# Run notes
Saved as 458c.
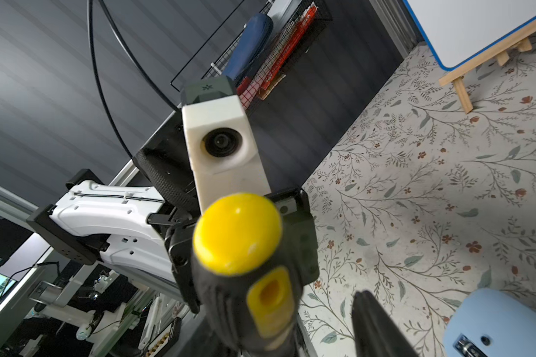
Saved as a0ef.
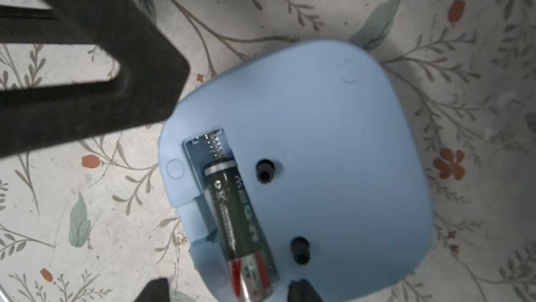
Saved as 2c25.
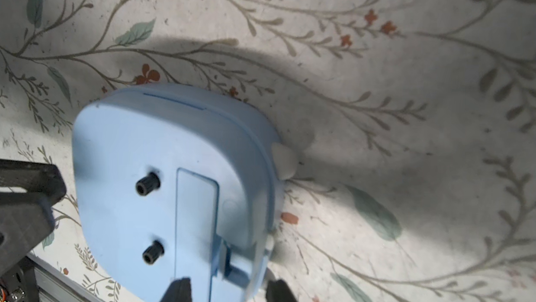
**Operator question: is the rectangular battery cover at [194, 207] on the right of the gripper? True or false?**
False

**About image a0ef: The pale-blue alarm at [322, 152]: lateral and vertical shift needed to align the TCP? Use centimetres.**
Right by 3.0 centimetres / up by 3.7 centimetres

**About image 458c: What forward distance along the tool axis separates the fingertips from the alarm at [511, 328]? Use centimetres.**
~8.6 centimetres

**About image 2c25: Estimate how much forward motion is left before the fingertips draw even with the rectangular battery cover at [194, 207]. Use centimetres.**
~2.0 centimetres

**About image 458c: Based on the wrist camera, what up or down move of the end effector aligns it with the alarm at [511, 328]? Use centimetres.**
Down by 15.3 centimetres

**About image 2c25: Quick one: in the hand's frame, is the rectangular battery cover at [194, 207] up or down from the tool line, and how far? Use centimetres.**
Up by 1.7 centimetres

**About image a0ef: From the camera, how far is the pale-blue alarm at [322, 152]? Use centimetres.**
~9.9 centimetres

